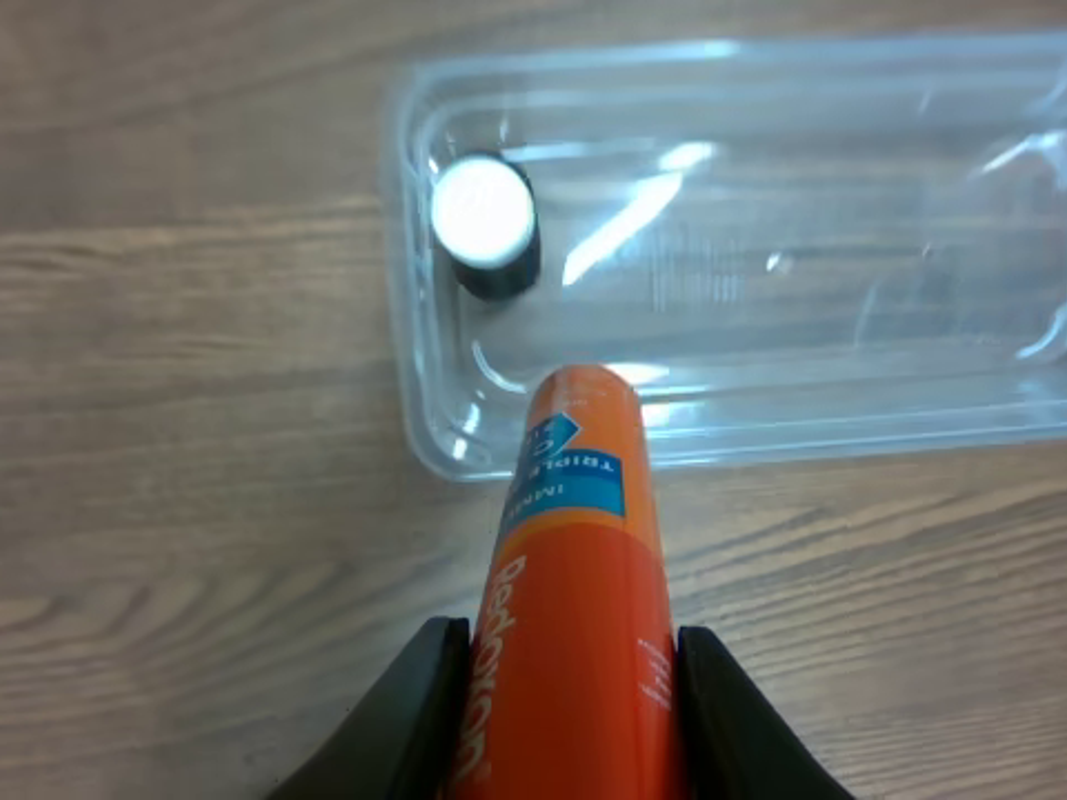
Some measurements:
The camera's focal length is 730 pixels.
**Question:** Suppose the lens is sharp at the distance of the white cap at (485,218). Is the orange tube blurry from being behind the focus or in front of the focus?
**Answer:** in front of the focus

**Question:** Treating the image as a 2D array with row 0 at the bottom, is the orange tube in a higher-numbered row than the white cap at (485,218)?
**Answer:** no

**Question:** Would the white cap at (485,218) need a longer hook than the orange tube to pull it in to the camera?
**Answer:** yes

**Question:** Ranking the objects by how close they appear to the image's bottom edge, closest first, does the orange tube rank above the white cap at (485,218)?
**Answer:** yes

